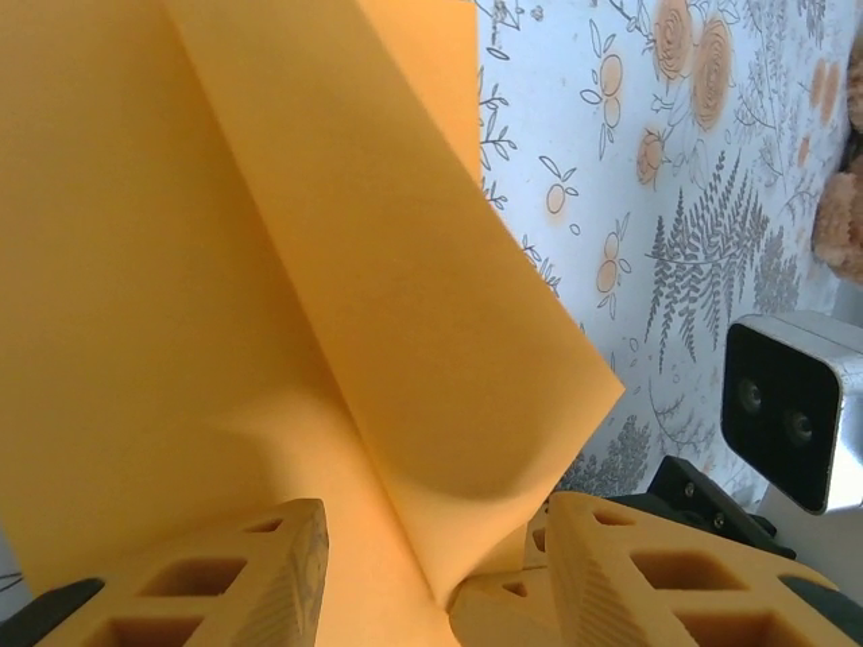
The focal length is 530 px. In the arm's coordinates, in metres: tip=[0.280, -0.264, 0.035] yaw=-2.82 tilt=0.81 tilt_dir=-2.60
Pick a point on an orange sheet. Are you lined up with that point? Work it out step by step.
Orange sheet: pixel (270, 271)
Going straight down, the gripper lands at: (351, 470)
Offset right in the picture ≈ -0.013 m
Offset up in the picture ≈ 0.043 m
Picture right, in the arm's axes = (cos(yaw), sin(yaw)) = (cos(-2.82), sin(-2.82)) = (-0.949, -0.316)
Picture up, in the arm's axes = (-sin(yaw), cos(yaw)) = (0.316, -0.949)
Move = offset right × picture right + offset up × picture up = -0.013 × (-0.949, -0.316) + 0.043 × (0.316, -0.949) = (0.026, -0.037) m
Target = tip + move = (0.280, -0.264) + (0.026, -0.037) = (0.306, -0.301) m
Length of the move = √(0.026² + (-0.037)²) = 0.045 m
Lined up (within 0.02 m)? 0.045 ≥ 0.02, so no
